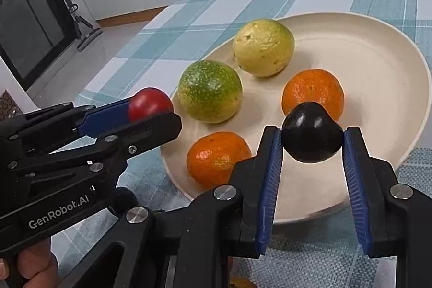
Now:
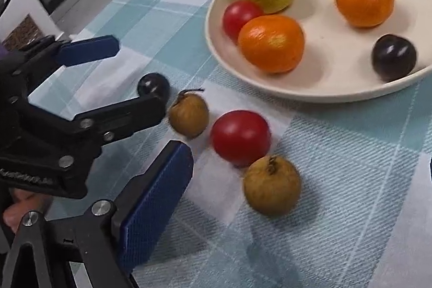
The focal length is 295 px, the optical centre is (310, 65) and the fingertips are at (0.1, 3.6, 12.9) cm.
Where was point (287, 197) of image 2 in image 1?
out of view
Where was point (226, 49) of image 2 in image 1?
[179, 165]
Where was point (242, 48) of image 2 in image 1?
[190, 171]
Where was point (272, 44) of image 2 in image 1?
[217, 165]
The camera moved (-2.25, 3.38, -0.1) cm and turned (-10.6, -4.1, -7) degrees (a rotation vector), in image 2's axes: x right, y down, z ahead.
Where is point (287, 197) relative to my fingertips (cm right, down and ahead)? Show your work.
Match in image 1: out of view, so can't triangulate
Depth by eye ~ 11.5 cm
Right of the camera ~ -1.0 cm
Down from the camera ~ 5.5 cm
From the fingertips = (right, down, depth) - fingertips = (-1.0, 5.5, 11.5) - (0.1, 3.6, 12.9) = (-1.1, 1.9, -1.4) cm
Between the fingers? maybe
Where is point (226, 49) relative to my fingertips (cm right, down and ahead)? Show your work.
Match in image 1: (179, 165)
Lens distortion: too large to triangulate
Depth by eye ~ 19.3 cm
Right of the camera ~ -5.7 cm
Down from the camera ~ -1.1 cm
From the fingertips = (right, down, depth) - fingertips = (-5.7, -1.1, 19.3) - (0.1, 3.6, 12.9) = (-5.8, -4.7, 6.4) cm
Between the fingers? no
